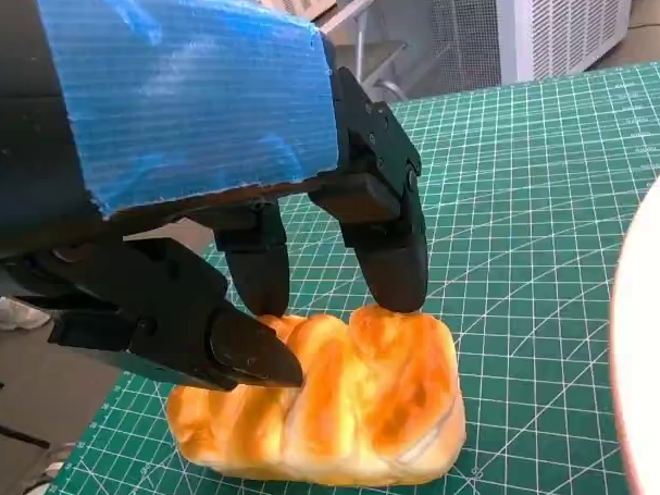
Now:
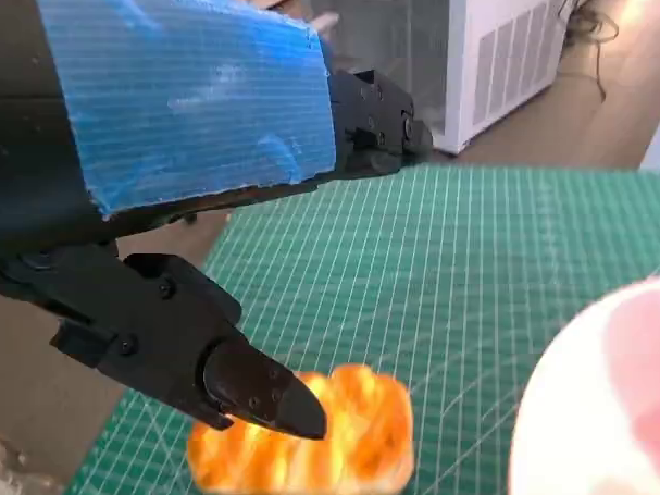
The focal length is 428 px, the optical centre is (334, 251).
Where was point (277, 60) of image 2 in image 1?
moved
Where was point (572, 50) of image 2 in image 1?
[644, 0]
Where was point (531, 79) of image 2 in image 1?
[598, 39]
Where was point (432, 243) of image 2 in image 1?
[482, 167]
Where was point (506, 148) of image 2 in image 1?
hidden
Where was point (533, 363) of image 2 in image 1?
hidden
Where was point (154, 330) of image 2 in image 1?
on the gripper
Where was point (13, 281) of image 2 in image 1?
on the gripper
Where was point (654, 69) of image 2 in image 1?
out of view
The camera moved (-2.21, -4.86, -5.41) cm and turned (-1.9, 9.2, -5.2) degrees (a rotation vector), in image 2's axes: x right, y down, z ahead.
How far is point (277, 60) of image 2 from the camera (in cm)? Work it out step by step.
Match in image 1: it moved, so can't triangulate
Depth by eye ≈ 7.0 cm
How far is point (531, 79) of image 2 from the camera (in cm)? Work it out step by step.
Match in image 1: (598, 39)
Lens distortion: small
With the camera's turn undone = (598, 39) rotated by (1.9, -9.2, 5.2) degrees = (531, 60)
Parallax in y = 60 − 79 = -19 px
Pixels from centre = 60 − 251 = -191 px
Depth = (focal length × move down − pixels from centre × move ahead) / parallax = (428 × (-4.86) − (-191) × (-5.41)) / (-19) = (-2080.08 − 1033.31) / (-19) = -3113.39 / (-19) = 163.9 cm
